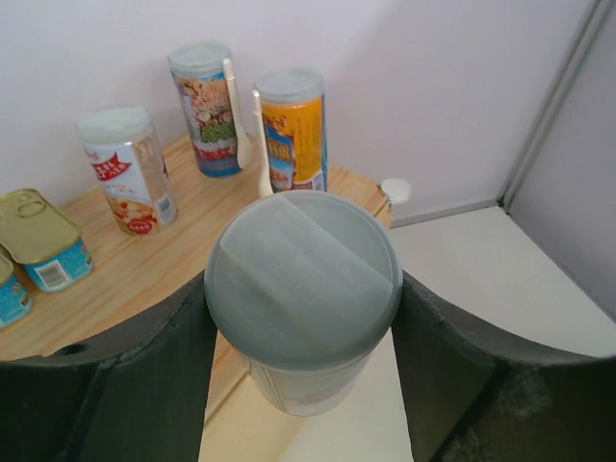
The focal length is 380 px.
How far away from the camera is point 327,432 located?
541 millimetres

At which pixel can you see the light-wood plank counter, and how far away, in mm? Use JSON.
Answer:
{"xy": [115, 279], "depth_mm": 353}

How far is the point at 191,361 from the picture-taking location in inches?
4.07

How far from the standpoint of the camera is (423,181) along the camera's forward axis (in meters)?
0.822

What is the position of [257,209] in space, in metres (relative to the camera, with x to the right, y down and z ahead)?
(-0.019, -0.008, 0.135)

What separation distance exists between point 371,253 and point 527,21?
71.0 centimetres

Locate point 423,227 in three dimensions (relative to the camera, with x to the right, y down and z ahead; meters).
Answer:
(0.257, -0.009, 0.853)

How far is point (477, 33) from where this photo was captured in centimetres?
61.6

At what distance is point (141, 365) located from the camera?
74 mm

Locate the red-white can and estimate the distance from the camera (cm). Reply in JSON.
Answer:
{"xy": [130, 168], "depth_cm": 34.2}

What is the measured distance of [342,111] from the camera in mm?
640

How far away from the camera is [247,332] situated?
0.381 ft

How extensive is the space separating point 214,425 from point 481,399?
249 millimetres

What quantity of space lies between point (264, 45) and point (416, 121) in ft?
1.055

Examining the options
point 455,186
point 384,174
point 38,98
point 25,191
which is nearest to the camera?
point 25,191

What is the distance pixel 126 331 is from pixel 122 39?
1.673 feet

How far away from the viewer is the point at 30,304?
32.2 centimetres

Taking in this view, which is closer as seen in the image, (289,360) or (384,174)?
(289,360)

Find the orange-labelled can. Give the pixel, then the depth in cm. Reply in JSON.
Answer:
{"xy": [294, 130], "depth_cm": 33.9}

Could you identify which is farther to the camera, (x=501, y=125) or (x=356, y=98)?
(x=501, y=125)
